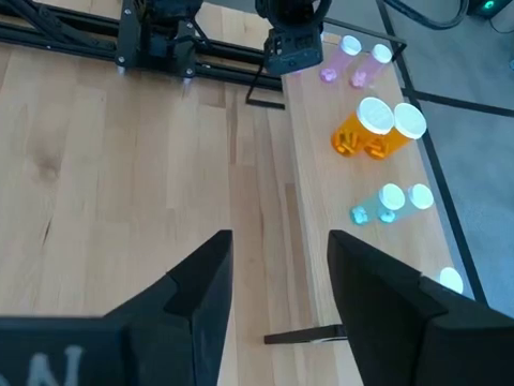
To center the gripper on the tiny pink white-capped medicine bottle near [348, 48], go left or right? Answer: right
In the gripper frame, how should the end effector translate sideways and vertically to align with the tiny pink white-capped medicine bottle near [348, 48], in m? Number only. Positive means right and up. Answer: 0.124, 0.072
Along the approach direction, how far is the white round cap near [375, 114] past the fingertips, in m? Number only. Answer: 0.302
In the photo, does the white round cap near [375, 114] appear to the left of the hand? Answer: no
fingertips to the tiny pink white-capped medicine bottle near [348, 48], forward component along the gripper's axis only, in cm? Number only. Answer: 38.1
